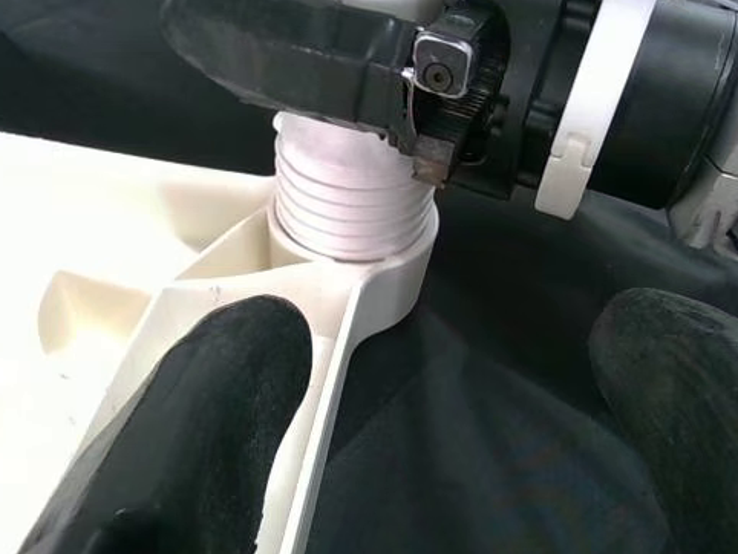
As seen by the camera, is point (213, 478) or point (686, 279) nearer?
point (213, 478)

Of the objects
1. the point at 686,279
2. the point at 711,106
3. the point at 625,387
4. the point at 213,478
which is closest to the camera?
the point at 213,478

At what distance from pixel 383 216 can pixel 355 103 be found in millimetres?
57

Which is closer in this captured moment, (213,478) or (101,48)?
(213,478)

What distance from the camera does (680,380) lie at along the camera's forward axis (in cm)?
7.4

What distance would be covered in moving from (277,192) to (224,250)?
2.3cm

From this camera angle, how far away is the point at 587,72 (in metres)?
0.113

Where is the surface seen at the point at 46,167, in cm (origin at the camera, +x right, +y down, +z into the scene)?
(-10.5, -3.6, 20.8)

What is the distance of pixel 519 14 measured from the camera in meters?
0.115

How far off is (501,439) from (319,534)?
6.1cm

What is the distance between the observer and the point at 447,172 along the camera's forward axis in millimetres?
130

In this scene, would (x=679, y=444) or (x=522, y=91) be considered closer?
(x=679, y=444)

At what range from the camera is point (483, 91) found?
0.394 ft

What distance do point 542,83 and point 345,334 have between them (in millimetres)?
84

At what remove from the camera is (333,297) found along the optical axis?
0.185 meters

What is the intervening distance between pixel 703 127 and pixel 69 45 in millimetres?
257

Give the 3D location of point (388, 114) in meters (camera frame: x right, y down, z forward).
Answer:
(0.004, -0.032, 0.123)

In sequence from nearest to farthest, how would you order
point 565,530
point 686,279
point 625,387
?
point 625,387
point 565,530
point 686,279

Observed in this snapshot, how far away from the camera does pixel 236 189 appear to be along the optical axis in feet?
0.672

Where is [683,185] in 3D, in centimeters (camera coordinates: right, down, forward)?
(6.6, -1.9, 12.8)

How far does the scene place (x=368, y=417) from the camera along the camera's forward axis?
19.0 cm

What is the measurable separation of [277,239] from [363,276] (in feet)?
0.096

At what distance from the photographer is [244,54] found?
12.7 centimetres
